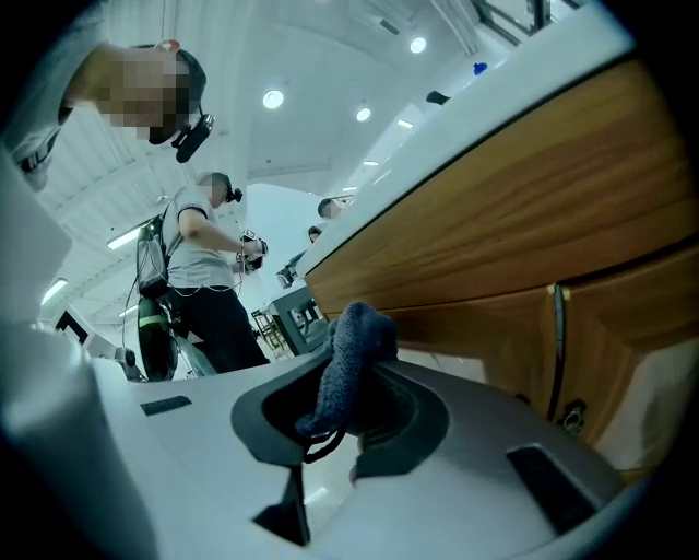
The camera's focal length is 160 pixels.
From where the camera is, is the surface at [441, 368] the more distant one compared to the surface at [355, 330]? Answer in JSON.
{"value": true}
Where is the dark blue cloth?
In the gripper's jaws
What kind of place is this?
It is a bright indoor room with a high white ceiling, round and strip lights, and wood-fronted cabinets.
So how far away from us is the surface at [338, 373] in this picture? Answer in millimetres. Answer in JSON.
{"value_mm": 78}
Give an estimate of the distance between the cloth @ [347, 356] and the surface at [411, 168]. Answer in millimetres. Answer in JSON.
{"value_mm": 104}
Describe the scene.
A wide, low view shows a gripper holding a dark blue cloth beside a wooden cabinet with a white top. Two people wearing head-mounted devices stand at the left, and more people are partly visible in the background. The room has a white ceiling with several lights.
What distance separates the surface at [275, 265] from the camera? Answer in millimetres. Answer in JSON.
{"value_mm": 3196}
